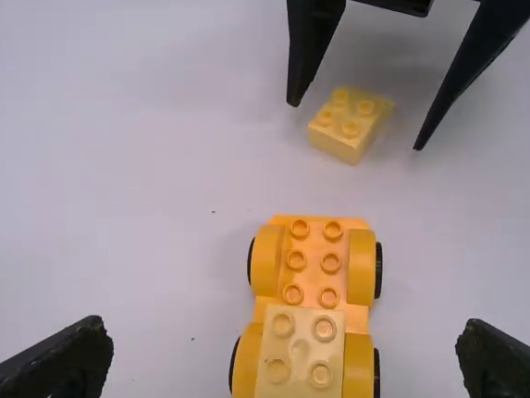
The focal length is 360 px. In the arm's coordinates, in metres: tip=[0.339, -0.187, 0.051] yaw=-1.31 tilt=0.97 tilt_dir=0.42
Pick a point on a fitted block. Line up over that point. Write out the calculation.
Fitted block: pixel (301, 392)
Where the gripper would land: (309, 356)
Offset right in the picture ≈ -0.003 m
Offset up in the picture ≈ -0.013 m
Picture right, in the arm's axes = (cos(yaw), sin(yaw)) = (cos(-1.31), sin(-1.31)) = (0.258, -0.966)
Picture up, in the arm's axes = (-sin(yaw), cos(yaw)) = (0.966, 0.258)
Move = offset right × picture right + offset up × picture up = -0.003 × (0.258, -0.966) + (-0.013) × (0.966, 0.258) = (-0.013, 0.000) m
Target = tip + move = (0.339, -0.187) + (-0.013, 0.000) = (0.326, -0.187) m
Distance to move = √((-0.013)² + 0.000²) = 0.013 m
Lined up already (within 0.02 m)? 0.013 < 0.02, so yes
